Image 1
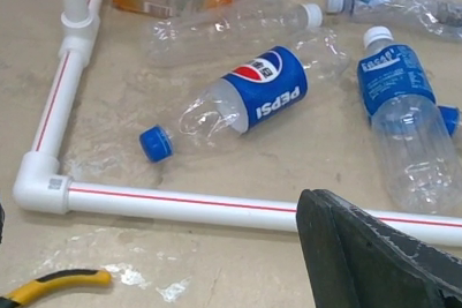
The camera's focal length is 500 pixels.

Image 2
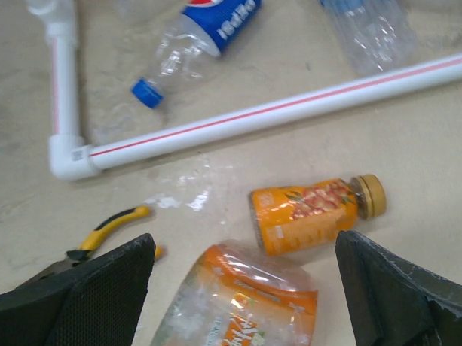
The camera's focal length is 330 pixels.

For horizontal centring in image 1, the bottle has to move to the left.
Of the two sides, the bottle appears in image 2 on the right.
